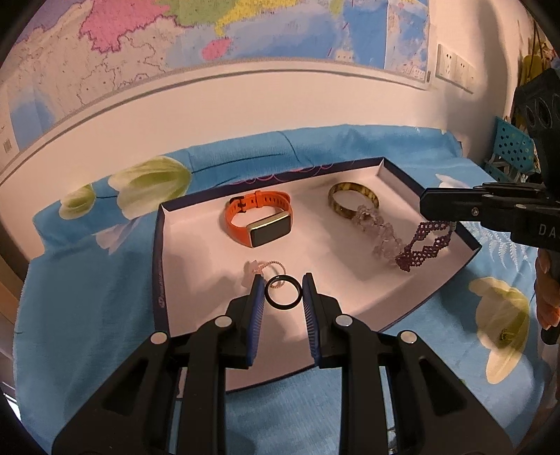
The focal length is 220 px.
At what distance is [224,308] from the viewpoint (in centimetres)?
15.5

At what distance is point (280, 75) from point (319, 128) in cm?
10.7

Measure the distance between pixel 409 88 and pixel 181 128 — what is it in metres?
0.424

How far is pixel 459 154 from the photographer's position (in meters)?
0.454

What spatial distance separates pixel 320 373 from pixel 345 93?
0.366 metres

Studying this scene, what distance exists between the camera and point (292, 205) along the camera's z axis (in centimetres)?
23.8

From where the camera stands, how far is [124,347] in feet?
0.388

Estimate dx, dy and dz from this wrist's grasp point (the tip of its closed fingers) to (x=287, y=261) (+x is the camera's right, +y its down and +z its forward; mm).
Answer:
(5, -3, 57)

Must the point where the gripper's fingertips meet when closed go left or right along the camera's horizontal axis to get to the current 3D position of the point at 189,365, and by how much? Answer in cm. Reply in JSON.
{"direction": "left", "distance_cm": 2.9}

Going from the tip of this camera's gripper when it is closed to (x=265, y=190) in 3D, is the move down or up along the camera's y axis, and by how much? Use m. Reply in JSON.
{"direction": "up", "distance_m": 0.074}

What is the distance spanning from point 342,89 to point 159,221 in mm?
318

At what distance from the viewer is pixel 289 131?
30.0cm

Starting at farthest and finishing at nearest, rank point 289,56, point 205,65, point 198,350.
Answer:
point 289,56 → point 205,65 → point 198,350

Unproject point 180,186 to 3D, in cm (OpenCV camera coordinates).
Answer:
(-14.1, -5.4, 27.4)

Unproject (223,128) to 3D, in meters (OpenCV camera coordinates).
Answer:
(-0.080, -0.134, 0.270)

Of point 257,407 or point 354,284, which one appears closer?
point 257,407

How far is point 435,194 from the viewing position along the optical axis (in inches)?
4.44

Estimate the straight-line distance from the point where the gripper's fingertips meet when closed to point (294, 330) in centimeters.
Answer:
4.5

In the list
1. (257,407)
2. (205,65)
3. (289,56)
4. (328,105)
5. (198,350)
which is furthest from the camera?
(328,105)

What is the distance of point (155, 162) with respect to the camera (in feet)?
0.813

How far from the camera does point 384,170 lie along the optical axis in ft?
0.914

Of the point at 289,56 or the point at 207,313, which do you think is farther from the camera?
the point at 289,56

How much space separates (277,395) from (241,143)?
0.949ft

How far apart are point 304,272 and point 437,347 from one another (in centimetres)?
13.8

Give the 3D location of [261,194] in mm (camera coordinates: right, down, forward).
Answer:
(-21, -33, 228)

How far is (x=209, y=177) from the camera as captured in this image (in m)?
0.281

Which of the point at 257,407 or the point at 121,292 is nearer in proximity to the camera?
the point at 257,407
